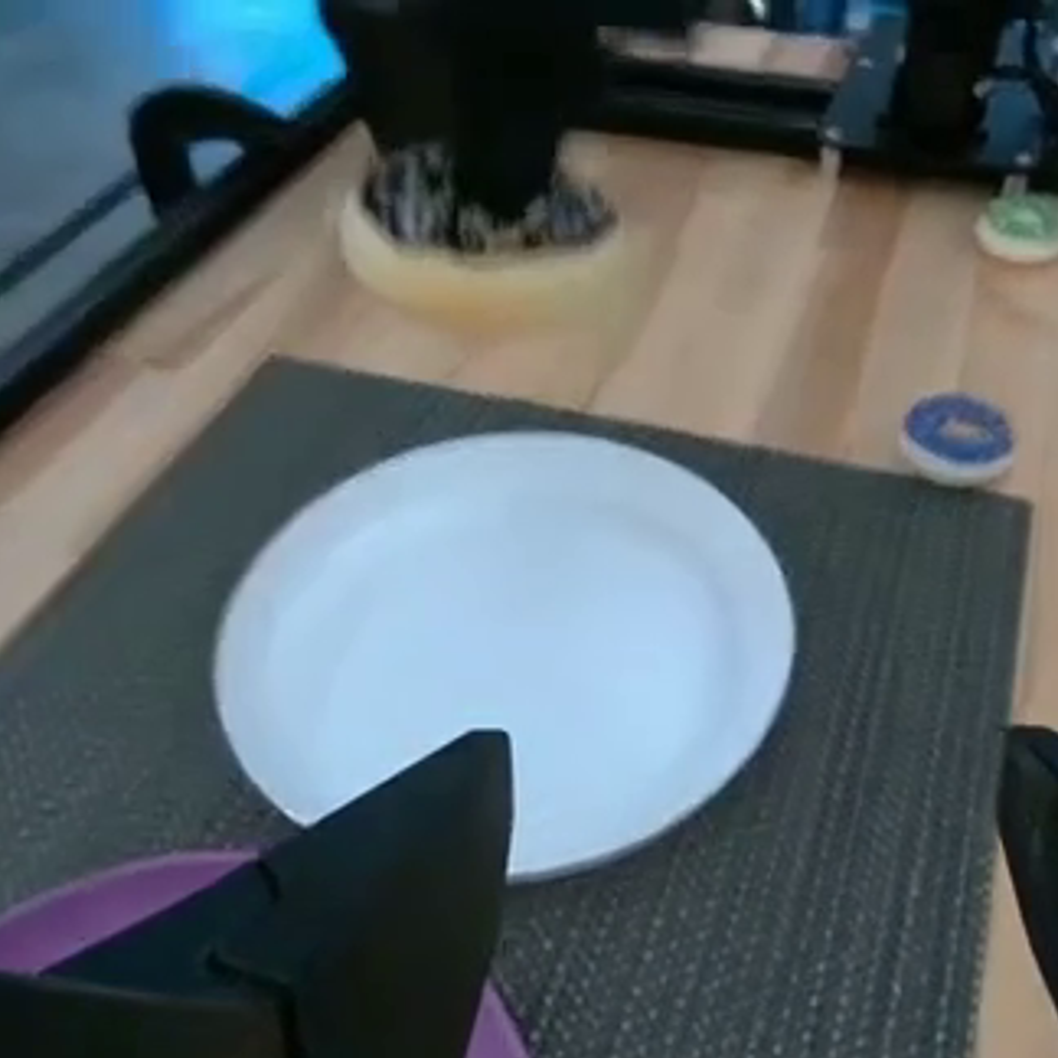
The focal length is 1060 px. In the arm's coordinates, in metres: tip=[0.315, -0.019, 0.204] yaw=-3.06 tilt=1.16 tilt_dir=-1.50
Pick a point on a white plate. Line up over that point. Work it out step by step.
White plate: at (524, 586)
Where the gripper would land: below the image
Gap right in the image: about -0.061 m
Gap up in the image: about 0.229 m
Image right, in the arm's axes = (cos(yaw), sin(yaw)) = (cos(-3.06), sin(-3.06)) = (-0.997, -0.082)
Image up, in the arm's axes = (-sin(yaw), cos(yaw)) = (0.082, -0.997)
Move = gap right * image right + gap up * image up = -0.061 * (-0.997, -0.082) + 0.229 * (0.082, -0.997) = (0.080, -0.223) m
Target = tip + move = (0.315, -0.019) + (0.080, -0.223) = (0.395, -0.242) m
Length of the move = sqrt(0.080^2 + (-0.223)^2) = 0.237 m
Lined up already (within 0.02 m)? 0.237 >= 0.02, so no
